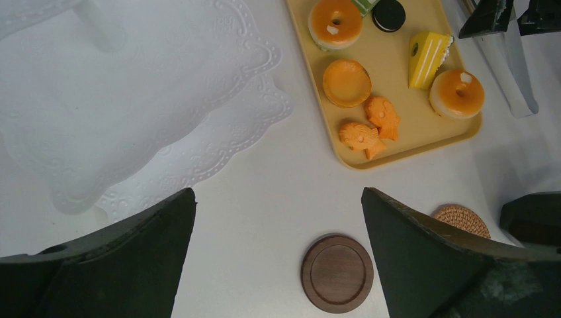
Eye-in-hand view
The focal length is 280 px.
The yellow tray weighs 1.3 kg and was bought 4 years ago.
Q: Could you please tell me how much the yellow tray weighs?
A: 1.3 kg
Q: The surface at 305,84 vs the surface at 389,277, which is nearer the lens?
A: The surface at 389,277
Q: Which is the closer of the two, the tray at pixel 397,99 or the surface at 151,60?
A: The surface at 151,60
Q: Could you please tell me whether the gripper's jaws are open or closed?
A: They are open.
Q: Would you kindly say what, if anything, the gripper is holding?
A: The gripper does not appear to be holding anything.
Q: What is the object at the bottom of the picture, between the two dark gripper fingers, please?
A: It is a round, dark brown item that looks like a small plate or coaster.
